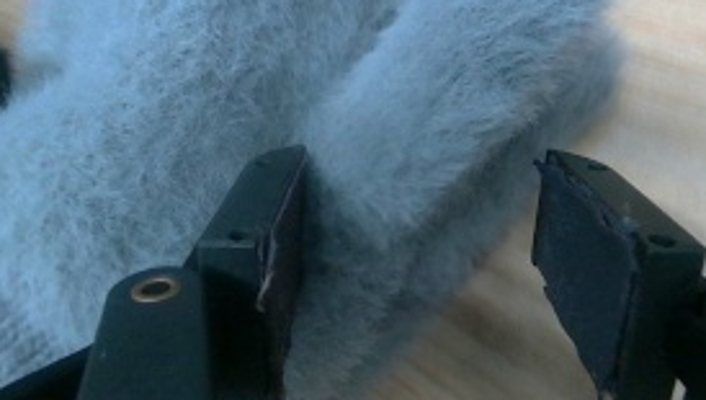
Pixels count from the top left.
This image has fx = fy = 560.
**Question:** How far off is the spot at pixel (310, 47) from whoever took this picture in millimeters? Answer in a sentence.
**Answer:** The spot at pixel (310, 47) appears at a camera distance of 121 millimetres.

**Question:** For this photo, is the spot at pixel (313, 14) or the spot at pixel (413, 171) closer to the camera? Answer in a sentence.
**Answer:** Out of the spot at pixel (313, 14) and the spot at pixel (413, 171), closest to the camera is the spot at pixel (413, 171).

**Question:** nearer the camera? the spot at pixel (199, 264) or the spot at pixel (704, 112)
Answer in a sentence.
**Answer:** Between the spot at pixel (704, 112) and the spot at pixel (199, 264), the nearer to the camera turns out to be the spot at pixel (199, 264).

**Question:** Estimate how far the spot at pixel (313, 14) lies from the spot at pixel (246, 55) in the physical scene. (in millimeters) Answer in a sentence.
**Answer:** The spot at pixel (313, 14) lies at a distance from the spot at pixel (246, 55) of about 17 millimetres.

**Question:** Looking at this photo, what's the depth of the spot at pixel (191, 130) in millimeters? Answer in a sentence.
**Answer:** The spot at pixel (191, 130) sits 111 millimetres from the camera.

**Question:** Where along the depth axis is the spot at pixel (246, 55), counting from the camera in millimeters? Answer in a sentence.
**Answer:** The camera sees the spot at pixel (246, 55) at a depth of 122 millimetres.

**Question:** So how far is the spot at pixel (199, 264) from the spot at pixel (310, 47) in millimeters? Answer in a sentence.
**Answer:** The actual distance between the spot at pixel (199, 264) and the spot at pixel (310, 47) is close to 66 millimetres.

